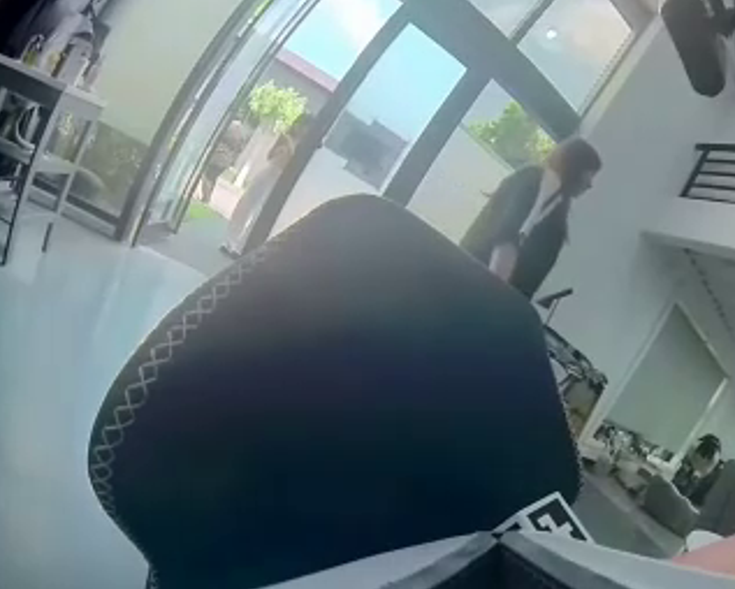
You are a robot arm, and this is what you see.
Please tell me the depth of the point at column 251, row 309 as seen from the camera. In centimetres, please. 21.1 centimetres
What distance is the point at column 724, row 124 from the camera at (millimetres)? 2413 millimetres
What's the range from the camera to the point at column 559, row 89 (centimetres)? 267.6 centimetres
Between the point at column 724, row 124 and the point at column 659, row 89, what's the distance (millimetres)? 1019 millimetres
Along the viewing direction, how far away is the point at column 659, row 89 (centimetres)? 244.1 centimetres
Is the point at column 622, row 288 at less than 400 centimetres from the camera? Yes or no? yes
